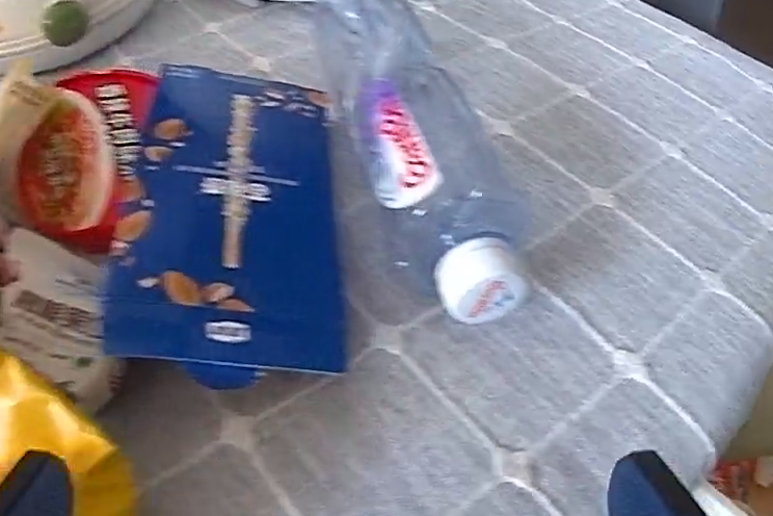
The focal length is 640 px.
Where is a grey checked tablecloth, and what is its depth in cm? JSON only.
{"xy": [419, 456], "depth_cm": 21.9}
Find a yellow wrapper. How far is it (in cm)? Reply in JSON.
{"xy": [2, 424], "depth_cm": 18.0}
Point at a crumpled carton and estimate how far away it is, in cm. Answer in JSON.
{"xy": [22, 301], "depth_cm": 23.0}
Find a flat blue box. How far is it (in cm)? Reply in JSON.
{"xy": [224, 227], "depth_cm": 25.0}
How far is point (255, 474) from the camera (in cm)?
21.6
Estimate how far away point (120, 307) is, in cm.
21.5
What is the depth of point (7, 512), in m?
0.084
